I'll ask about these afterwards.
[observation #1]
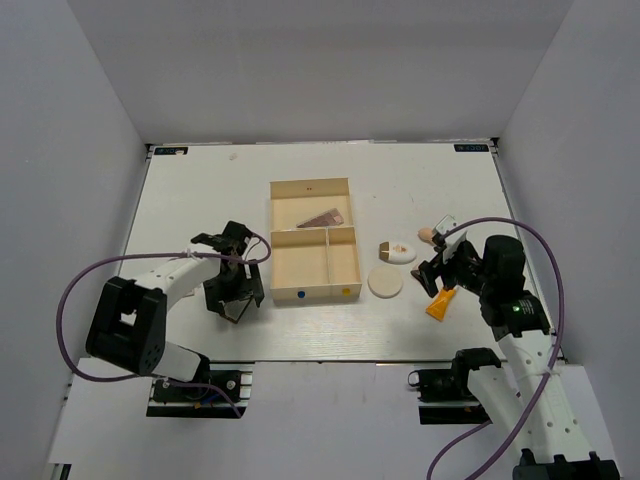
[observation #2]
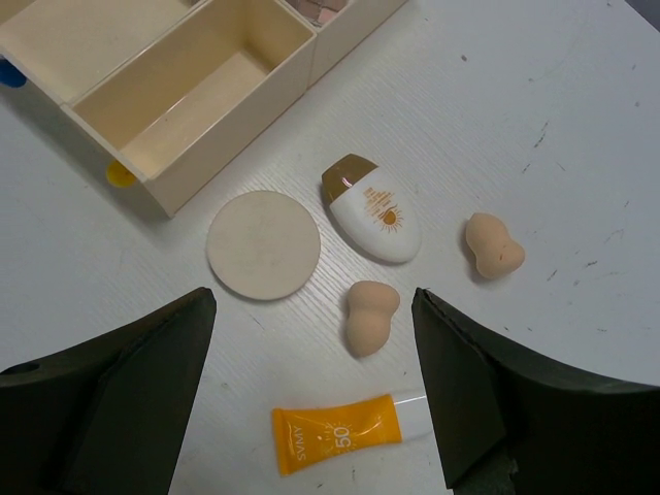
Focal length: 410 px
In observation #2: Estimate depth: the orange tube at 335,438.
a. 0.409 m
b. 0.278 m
b. 0.278 m
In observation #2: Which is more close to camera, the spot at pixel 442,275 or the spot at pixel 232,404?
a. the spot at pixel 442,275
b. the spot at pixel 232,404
b. the spot at pixel 232,404
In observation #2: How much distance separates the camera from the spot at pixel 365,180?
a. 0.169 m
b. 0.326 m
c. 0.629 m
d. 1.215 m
b. 0.326 m
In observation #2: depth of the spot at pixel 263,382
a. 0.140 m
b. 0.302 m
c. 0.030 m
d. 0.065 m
b. 0.302 m
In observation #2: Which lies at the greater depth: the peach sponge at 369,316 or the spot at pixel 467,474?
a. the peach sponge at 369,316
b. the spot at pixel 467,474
a. the peach sponge at 369,316
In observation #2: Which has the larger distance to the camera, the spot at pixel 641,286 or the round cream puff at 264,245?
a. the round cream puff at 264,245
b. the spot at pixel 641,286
b. the spot at pixel 641,286
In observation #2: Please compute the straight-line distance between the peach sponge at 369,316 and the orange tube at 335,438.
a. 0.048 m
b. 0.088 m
b. 0.088 m
